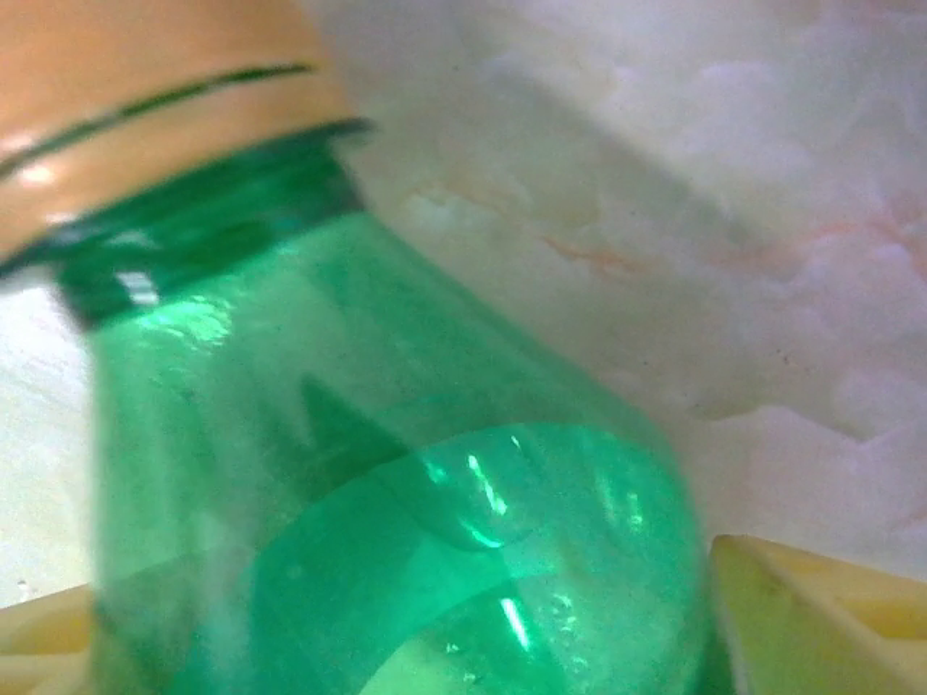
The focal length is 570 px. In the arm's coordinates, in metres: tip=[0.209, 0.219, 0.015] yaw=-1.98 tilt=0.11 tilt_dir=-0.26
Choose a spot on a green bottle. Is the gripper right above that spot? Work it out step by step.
Green bottle: pixel (365, 493)
Going straight down, the gripper lands at: (478, 569)
Gap right in the image ~ -0.016 m
Gap up in the image ~ 0.019 m
Image right, in the arm's axes = (cos(yaw), sin(yaw)) = (cos(-1.98), sin(-1.98)) = (-0.398, -0.917)
Image up, in the arm's axes = (-sin(yaw), cos(yaw)) = (0.917, -0.398)
Move = gap right * image right + gap up * image up = -0.016 * (-0.398, -0.917) + 0.019 * (0.917, -0.398) = (0.024, 0.007) m
Goal = tip + move = (0.209, 0.219) + (0.024, 0.007) = (0.233, 0.226) m
Length of the move = sqrt(0.024**2 + 0.007**2) = 0.025 m
Lined up (within 0.02 m)? 0.025 >= 0.02, so no
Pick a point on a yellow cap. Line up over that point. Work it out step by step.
Yellow cap: pixel (84, 64)
Going straight down, the gripper lands at: (478, 569)
Gap right in the image ~ -0.045 m
Gap up in the image ~ 0.076 m
Image right, in the arm's axes = (cos(yaw), sin(yaw)) = (cos(-1.98), sin(-1.98)) = (-0.398, -0.917)
Image up, in the arm's axes = (-sin(yaw), cos(yaw)) = (0.917, -0.398)
Move = gap right * image right + gap up * image up = -0.045 * (-0.398, -0.917) + 0.076 * (0.917, -0.398) = (0.088, 0.011) m
Goal = tip + move = (0.209, 0.219) + (0.088, 0.011) = (0.297, 0.230) m
Length of the move = sqrt(0.088**2 + 0.011**2) = 0.089 m
Lined up before moving (within 0.02 m)? 0.089 >= 0.02, so no
